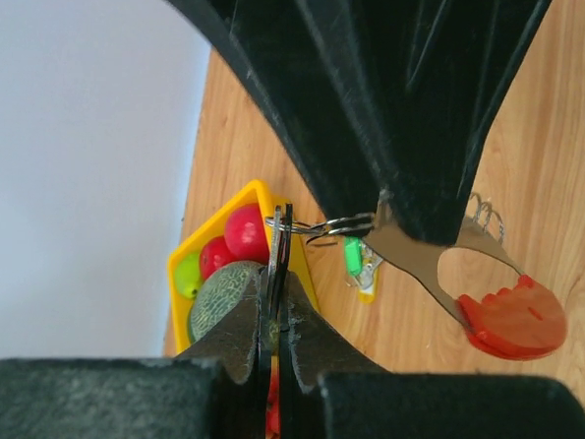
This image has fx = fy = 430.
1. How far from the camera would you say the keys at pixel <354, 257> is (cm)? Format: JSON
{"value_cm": 46.9}
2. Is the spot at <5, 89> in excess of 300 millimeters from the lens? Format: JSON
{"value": true}
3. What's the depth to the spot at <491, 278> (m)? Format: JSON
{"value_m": 0.367}
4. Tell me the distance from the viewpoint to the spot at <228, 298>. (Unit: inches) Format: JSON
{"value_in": 17.6}
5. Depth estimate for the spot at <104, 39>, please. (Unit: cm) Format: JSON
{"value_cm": 69.1}
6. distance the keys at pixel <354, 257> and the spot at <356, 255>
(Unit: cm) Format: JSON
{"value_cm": 0.3}
